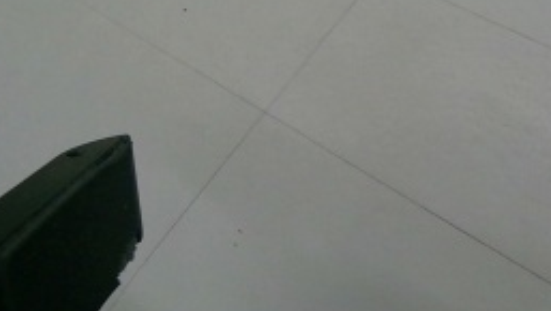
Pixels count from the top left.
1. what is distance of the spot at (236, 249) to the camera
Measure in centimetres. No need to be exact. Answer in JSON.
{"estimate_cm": 18}
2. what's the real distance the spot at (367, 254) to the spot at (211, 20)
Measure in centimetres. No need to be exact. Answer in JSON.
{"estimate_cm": 13}
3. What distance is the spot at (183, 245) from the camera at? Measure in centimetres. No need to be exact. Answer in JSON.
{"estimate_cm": 19}
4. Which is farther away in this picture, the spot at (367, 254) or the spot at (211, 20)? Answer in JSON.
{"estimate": "spot at (211, 20)"}
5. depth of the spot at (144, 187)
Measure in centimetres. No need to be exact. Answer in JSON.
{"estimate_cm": 20}
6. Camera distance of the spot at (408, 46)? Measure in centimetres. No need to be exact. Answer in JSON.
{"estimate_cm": 20}
